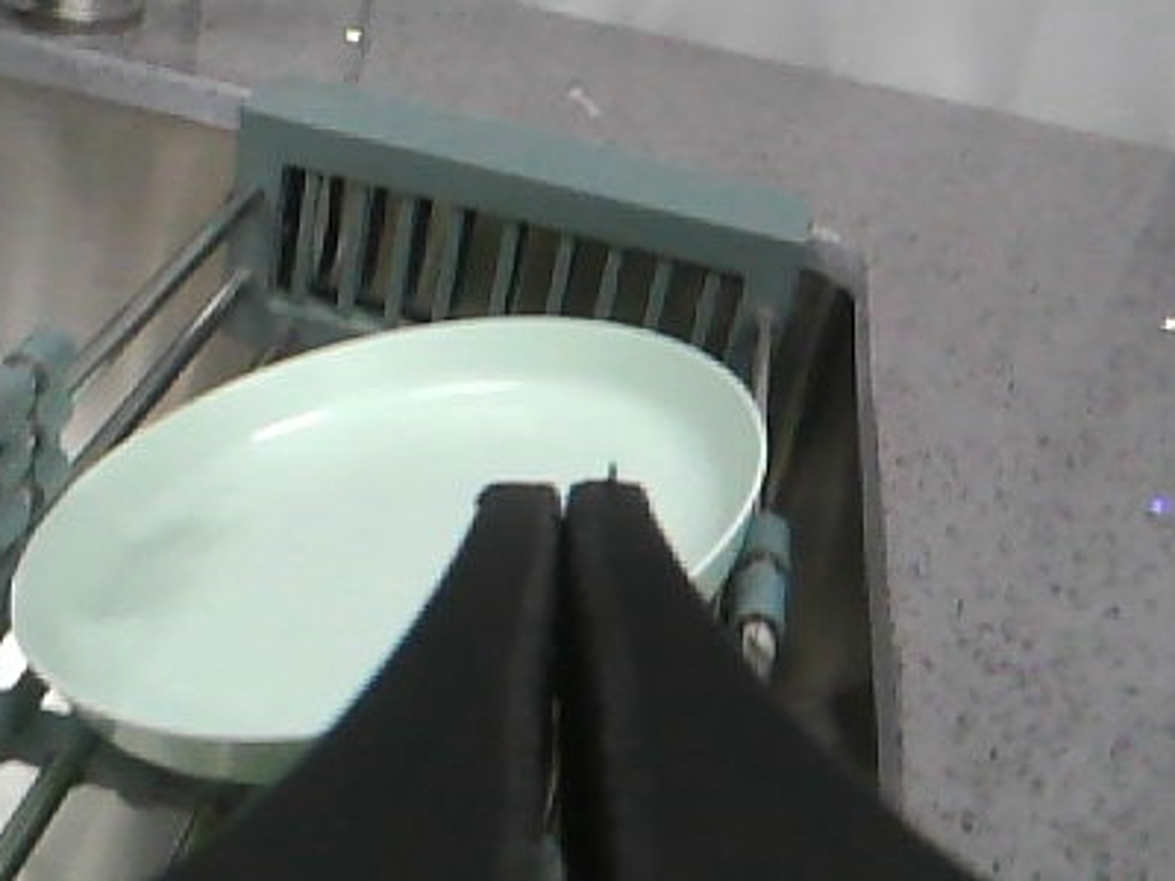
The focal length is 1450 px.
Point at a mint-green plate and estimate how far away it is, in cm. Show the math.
Position in the image: (227, 577)
Endpoints: (39, 668), (733, 379)
Size in the image = sqrt((733 - 39)^2 + (668 - 379)^2) = 752 px
Physical size: about 17.9 cm
Distance = focal length * physical size / size in the image = 1450 * 17.9 / 752 = 34.5 cm
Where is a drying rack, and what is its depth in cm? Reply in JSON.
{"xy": [377, 212], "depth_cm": 49.2}
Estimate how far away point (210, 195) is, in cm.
50.9
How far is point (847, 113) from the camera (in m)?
0.589
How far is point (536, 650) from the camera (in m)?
0.090
